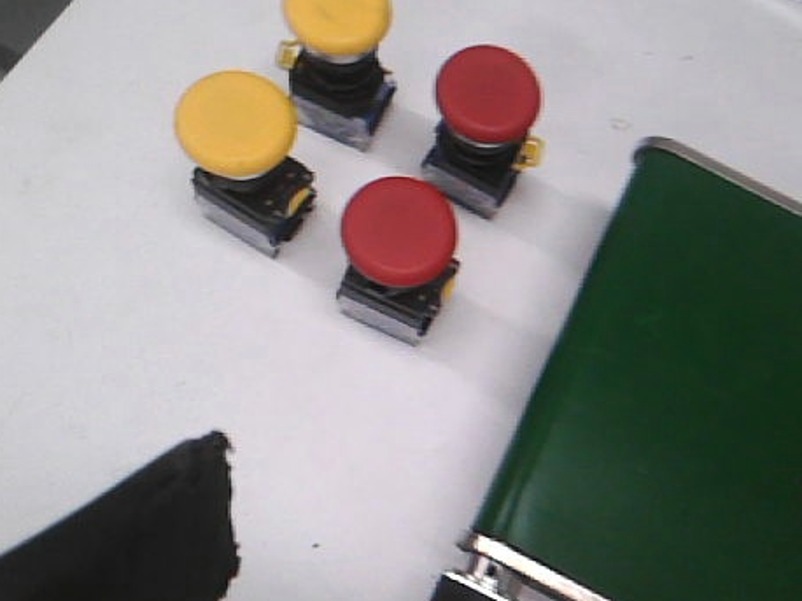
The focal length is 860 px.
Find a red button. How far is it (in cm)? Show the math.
Position in the image: (400, 221)
Endpoints: (342, 232), (456, 232)
Apparent size = 456 - 342 = 114 px
Physical size: about 3.6 cm
Depth = focal length * physical size / apparent size = 860 * 3.6 / 114 = 27.2 cm
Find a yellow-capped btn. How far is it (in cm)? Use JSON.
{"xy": [235, 120], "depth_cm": 28.0}
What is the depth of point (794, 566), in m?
0.27
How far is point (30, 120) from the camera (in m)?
0.35
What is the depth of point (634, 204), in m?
0.30
